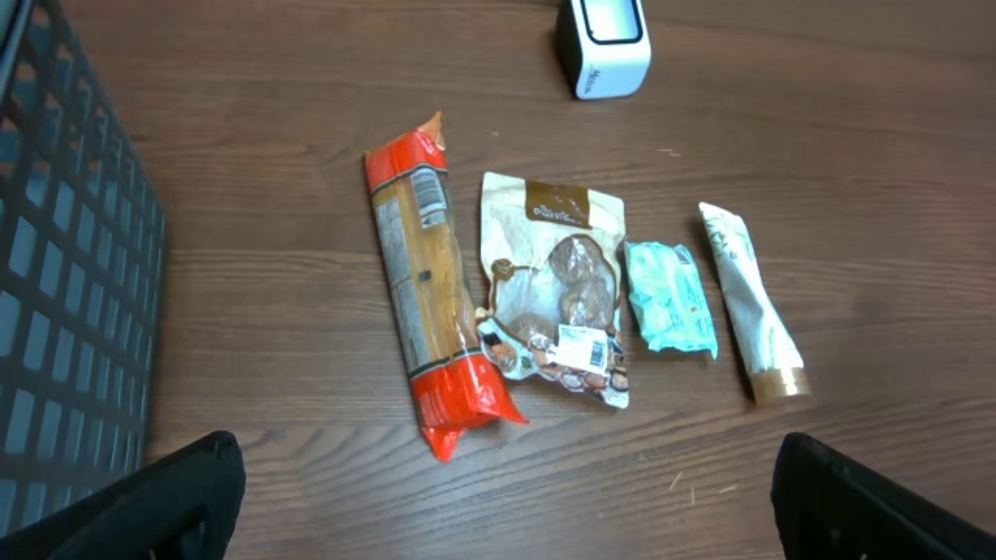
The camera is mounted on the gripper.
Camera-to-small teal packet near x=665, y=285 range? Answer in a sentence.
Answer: From where the picture was taken, the small teal packet near x=665, y=285 is about 19.4 inches away.
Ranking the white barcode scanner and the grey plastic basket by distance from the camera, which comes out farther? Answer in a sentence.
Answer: Between the white barcode scanner and the grey plastic basket, the one lying at greater depth is the white barcode scanner.
